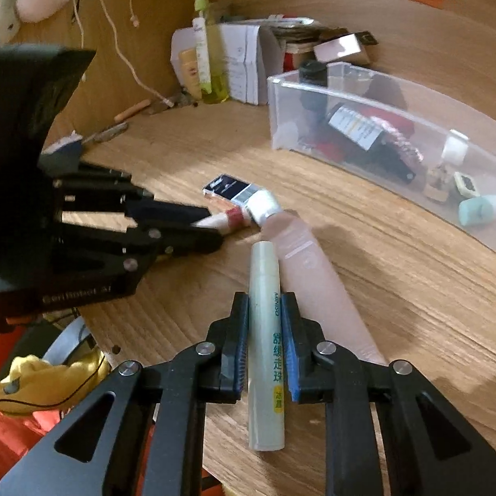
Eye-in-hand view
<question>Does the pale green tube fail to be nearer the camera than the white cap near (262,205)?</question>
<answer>no</answer>
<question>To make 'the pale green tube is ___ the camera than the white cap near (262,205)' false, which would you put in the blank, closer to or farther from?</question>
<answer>farther from</answer>
